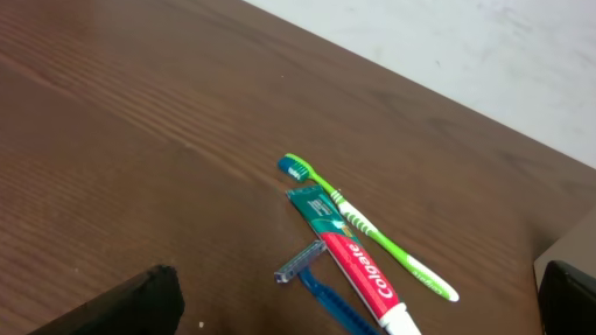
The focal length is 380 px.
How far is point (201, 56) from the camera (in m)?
0.43
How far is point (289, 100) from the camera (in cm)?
42.7
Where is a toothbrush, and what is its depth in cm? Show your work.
Position in the image: (293, 165)
Endpoints: (283, 157), (458, 297)
Size in the image = sqrt((458 - 283)^2 + (297 - 157)^2) = 224 px
Actual size: about 18.4 cm
Depth = focal length * actual size / size in the image = 380 * 18.4 / 224 = 31.2 cm
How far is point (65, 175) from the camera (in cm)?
25.5
